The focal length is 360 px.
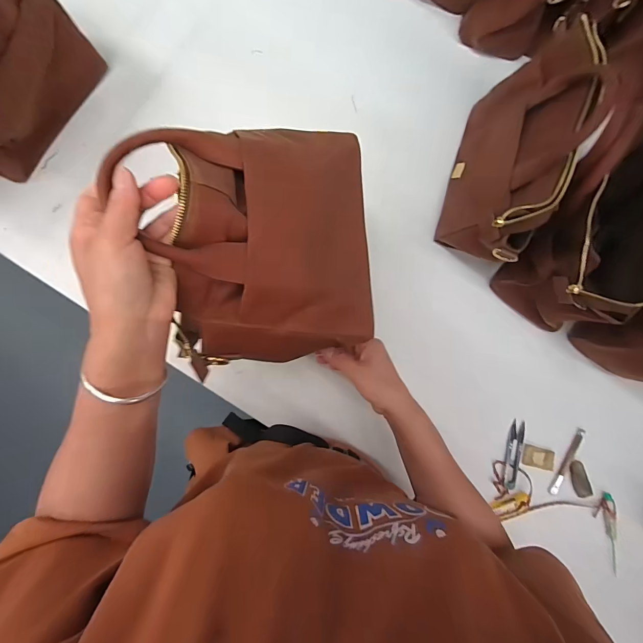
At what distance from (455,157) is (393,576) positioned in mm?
582

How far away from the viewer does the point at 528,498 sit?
54.8 cm

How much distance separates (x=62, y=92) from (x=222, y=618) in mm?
686

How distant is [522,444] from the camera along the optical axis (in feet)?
1.84

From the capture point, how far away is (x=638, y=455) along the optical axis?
558mm

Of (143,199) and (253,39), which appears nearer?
(143,199)

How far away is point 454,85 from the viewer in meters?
0.59

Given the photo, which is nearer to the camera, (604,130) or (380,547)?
(380,547)

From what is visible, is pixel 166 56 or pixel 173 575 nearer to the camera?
pixel 173 575

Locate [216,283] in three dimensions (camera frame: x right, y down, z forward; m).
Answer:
(-0.092, -0.033, 0.312)

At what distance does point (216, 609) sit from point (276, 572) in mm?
36

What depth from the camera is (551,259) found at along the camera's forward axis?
46.4cm

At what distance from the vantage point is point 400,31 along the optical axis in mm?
626

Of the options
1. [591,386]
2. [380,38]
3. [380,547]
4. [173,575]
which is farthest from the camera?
[380,38]

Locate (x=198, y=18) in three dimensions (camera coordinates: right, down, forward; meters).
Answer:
(-0.205, -0.506, 0.596)

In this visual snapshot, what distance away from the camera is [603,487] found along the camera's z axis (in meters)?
0.57

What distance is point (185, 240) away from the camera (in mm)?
281

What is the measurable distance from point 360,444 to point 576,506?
1.177ft

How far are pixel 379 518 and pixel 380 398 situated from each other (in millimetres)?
158

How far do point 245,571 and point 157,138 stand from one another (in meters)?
0.31

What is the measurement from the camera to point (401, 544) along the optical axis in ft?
0.81

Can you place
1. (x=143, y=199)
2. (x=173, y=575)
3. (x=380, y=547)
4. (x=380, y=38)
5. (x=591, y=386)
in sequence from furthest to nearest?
(x=380, y=38) → (x=591, y=386) → (x=143, y=199) → (x=380, y=547) → (x=173, y=575)

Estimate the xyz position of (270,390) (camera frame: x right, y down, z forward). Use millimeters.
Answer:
(-79, 105, 546)
